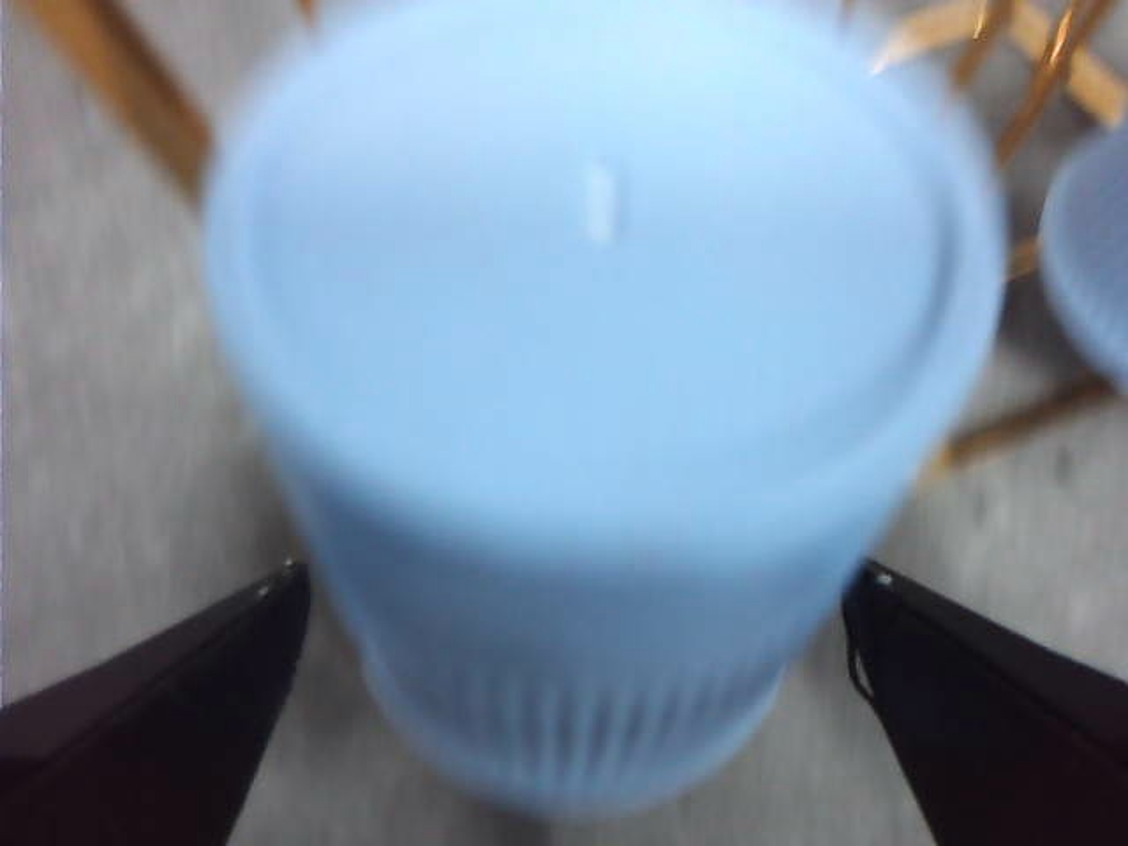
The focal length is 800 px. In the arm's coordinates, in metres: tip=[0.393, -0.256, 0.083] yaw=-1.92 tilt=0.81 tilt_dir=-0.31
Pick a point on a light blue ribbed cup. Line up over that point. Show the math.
Light blue ribbed cup: at (605, 298)
Where the gripper would land: (576, 585)
Offset right in the picture ≈ 0.007 m
Offset up in the picture ≈ 0.001 m
Picture right, in the arm's axes = (cos(yaw), sin(yaw)) = (cos(-1.92), sin(-1.92)) = (-0.342, -0.940)
Picture up, in the arm's axes = (-sin(yaw), cos(yaw)) = (0.940, -0.342)
Move = offset right × picture right + offset up × picture up = 0.007 × (-0.342, -0.940) + 0.001 × (0.940, -0.342) = (-0.001, -0.007) m
Goal = tip + move = (0.393, -0.256) + (-0.001, -0.007) = (0.392, -0.263) m
Length of the move = √((-0.001)² + (-0.007)²) = 0.007 m
Lined up before the move (within 0.02 m)? 0.007 < 0.02, so yes
